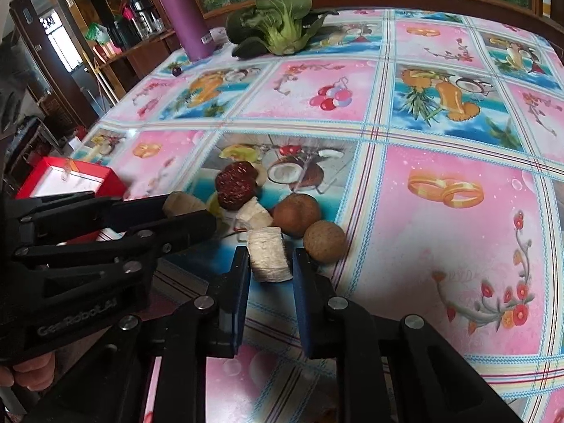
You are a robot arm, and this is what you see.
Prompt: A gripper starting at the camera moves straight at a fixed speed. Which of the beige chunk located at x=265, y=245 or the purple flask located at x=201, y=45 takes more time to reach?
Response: The purple flask.

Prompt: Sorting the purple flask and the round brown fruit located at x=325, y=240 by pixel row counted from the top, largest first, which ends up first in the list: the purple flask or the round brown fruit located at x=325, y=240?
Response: The round brown fruit.

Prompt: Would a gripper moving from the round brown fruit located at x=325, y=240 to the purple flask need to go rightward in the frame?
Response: No.

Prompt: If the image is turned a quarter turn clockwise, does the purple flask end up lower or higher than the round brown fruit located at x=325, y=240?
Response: Higher.

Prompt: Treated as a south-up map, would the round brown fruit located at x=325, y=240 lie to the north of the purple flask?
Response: Yes.

